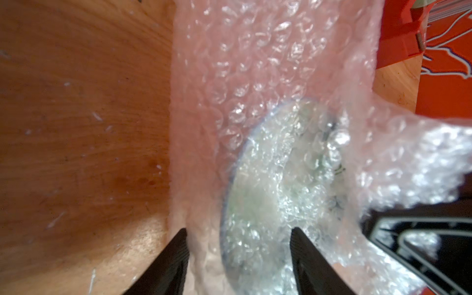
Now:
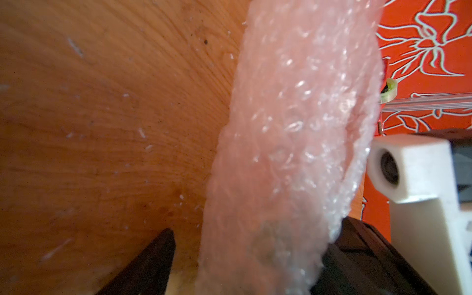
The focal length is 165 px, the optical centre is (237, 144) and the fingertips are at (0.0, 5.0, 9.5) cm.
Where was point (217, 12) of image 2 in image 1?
out of view
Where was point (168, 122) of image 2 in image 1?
[121, 100]
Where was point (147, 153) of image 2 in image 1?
[109, 134]
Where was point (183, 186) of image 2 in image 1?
[158, 157]
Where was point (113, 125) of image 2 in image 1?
[65, 114]
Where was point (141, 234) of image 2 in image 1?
[127, 202]
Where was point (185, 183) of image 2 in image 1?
[159, 154]
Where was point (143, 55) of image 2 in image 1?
[70, 38]
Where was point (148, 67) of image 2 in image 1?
[81, 49]
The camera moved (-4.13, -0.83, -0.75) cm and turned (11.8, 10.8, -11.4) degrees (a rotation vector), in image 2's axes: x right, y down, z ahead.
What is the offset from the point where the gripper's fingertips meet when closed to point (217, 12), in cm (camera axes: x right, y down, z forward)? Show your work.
Same point in image 1: out of view, so can't triangulate
Depth by eye ≈ 11.7 cm
Right of the camera ≈ -1.4 cm
Down from the camera ≈ -8.7 cm
From the fingertips = (right, down, depth) − fingertips = (-1.4, -8.7, 11.7) − (0.0, 5.0, 9.5) = (-1.4, -13.7, 2.2) cm
Between the fingers? no
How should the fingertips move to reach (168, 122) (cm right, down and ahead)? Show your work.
Same point in image 1: (121, 100)
Lens distortion: small
Corrected for the turn = (121, 100) rotated by (-11.8, -10.8, 11.4) degrees = (85, 103)
Disparity in x = 85 − 168 = -83 px
Pixels from centre = 85 − 237 = -152 px
Depth = (focal length × move right − pixels from centre × move ahead) ÷ disparity = (165 × (-4.13) − (-152) × (-0.75)) ÷ (-83) = (-681.45 − 114) ÷ (-83) = -795.45 ÷ (-83) = 9.6 cm
Right of the camera = (x − centre x) × depth ÷ focal length = (168 − 237) × 9.6 ÷ 165 = -4.0 cm
Down from the camera = (y − centre y) × depth ÷ focal length = (122 − 144) × 9.6 ÷ 165 = -1.3 cm
From the fingertips = (right, down, depth) − fingertips = (-4.0, -1.3, 9.6) − (0.0, 5.0, 9.5) = (-4.0, -6.3, 0.1) cm
Between the fingers? no
